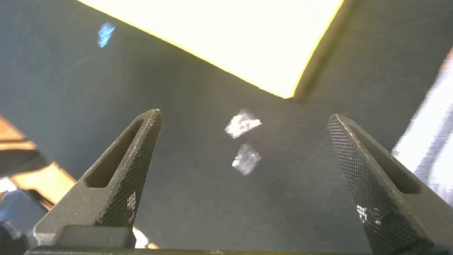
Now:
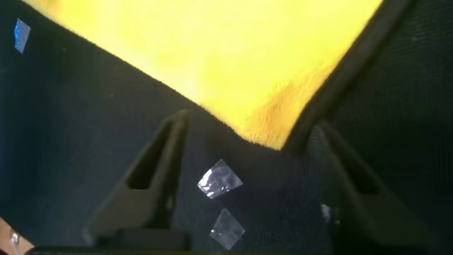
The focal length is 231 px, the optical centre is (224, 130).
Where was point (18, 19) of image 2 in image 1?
[105, 23]
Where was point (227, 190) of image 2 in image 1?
[247, 130]
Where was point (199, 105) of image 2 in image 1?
[230, 73]
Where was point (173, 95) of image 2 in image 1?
[212, 68]
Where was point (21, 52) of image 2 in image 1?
[103, 44]
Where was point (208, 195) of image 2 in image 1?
[233, 135]
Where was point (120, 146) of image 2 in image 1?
[172, 106]
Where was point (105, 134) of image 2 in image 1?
[161, 98]
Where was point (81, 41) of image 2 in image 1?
[149, 35]
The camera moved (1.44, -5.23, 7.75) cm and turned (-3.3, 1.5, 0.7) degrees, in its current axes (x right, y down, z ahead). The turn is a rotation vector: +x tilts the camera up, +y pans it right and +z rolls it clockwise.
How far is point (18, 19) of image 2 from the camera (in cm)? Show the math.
Match in image 1: (105, 23)
Lens distortion: small
With the camera's turn undone = (105, 23) rotated by (3.3, -1.5, -0.7) degrees = (92, 6)
Parallax in x = 92 − 18 = 74 px
Pixels from centre = 92 − 224 = -132 px
Depth = (focal length × move right − pixels from centre × move ahead) ÷ parallax = (231 × 1.44 − (-132) × 7.75) ÷ 74 = (332.64 − (-1023)) ÷ 74 = 1355.64 ÷ 74 = 18.3 cm
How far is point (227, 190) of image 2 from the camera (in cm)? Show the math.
Match in image 1: (247, 130)
Lens distortion: small
With the camera's turn undone = (247, 130) rotated by (3.3, -1.5, -0.7) degrees = (241, 116)
Parallax in y = 116 − 190 = -74 px
Pixels from centre = 116 − 130 = -14 px
Depth = (focal length × move down − pixels from centre × move ahead) ÷ parallax = (231 × (-5.23) − (-14) × 7.75) ÷ (-74) = (-1208.13 − (-108.5)) ÷ (-74) = -1099.63 ÷ (-74) = 14.9 cm
